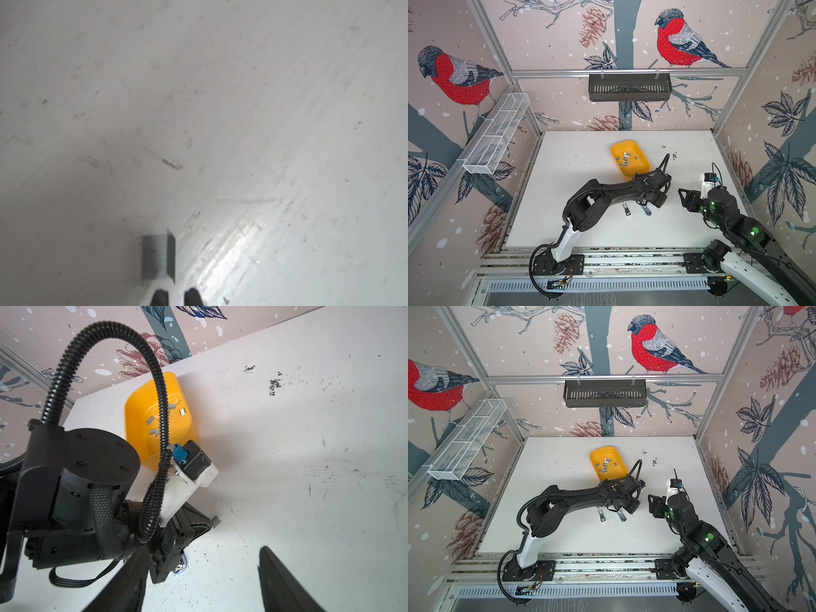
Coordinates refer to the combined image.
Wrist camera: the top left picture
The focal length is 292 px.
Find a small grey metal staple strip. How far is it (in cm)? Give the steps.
Position in the image: (157, 259)
Opposite edges: (141, 257), (175, 257)
Apparent size = 175 - 141 = 34 px
Physical size ≈ 1.4 cm
Distance = focal length × physical size / apparent size = 292 × 1.4 / 34 = 12.0 cm
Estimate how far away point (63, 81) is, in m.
0.110
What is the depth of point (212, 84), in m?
0.121
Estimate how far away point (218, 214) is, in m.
0.121
